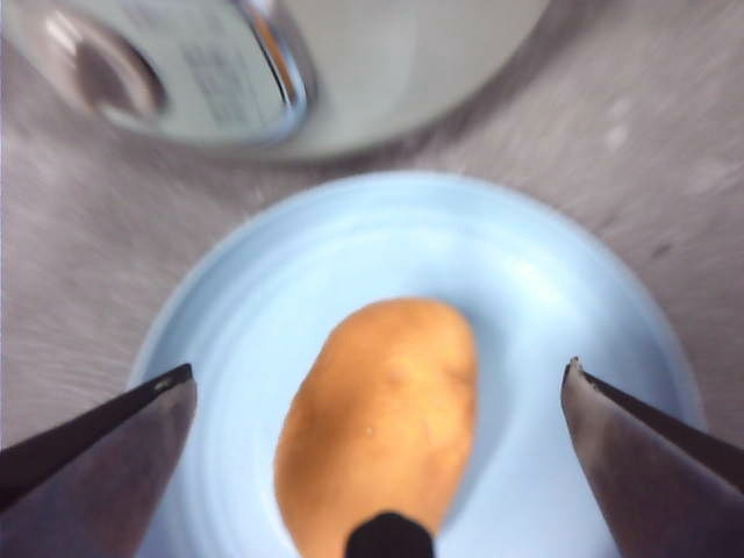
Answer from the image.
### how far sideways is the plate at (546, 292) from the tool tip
0.067 meters to the right.

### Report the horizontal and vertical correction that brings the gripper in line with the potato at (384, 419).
0.001 meters to the right / 0.020 meters down.

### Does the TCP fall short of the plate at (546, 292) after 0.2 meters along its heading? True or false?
False.

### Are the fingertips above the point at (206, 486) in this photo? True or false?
True.

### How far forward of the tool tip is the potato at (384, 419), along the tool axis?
0.010 meters.

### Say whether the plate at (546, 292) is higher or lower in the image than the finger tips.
Higher.

